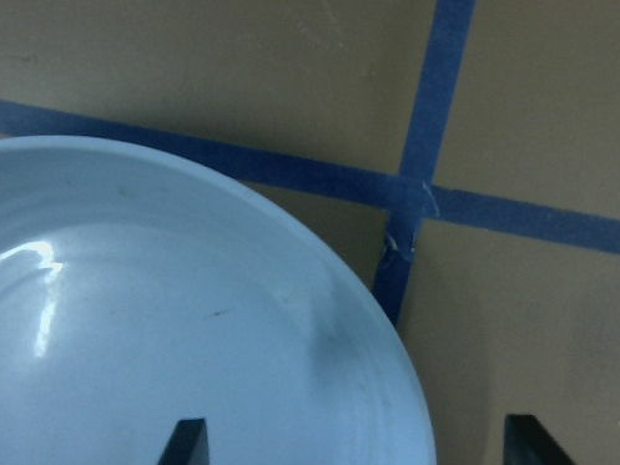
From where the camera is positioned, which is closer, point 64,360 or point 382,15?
point 382,15

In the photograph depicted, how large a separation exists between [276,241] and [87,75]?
0.238 feet

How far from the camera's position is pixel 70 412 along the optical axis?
191 millimetres

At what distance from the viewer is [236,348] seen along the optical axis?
179 mm

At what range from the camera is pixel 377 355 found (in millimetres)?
158

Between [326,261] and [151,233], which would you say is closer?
[326,261]

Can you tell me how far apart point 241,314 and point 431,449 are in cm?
6.6

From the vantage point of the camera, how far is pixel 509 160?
15.9 centimetres

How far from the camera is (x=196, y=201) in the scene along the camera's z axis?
154 mm

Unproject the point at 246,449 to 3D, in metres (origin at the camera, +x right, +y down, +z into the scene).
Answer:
(-0.021, 0.071, 0.188)

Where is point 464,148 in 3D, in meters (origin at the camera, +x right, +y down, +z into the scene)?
(0.043, -0.023, 0.159)

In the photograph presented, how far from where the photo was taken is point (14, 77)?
0.17 meters

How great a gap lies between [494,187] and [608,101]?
0.04 meters

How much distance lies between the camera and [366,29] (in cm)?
15.4

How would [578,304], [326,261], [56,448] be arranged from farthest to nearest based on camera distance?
[56,448] > [578,304] > [326,261]

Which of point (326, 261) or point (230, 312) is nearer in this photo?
point (326, 261)

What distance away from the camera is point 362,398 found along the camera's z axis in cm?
17.1

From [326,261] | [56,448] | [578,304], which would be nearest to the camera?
[326,261]

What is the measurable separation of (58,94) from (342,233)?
9.2 centimetres

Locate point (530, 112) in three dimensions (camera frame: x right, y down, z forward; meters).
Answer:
(0.060, -0.032, 0.155)

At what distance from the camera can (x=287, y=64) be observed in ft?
0.52

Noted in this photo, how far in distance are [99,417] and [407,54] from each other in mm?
149
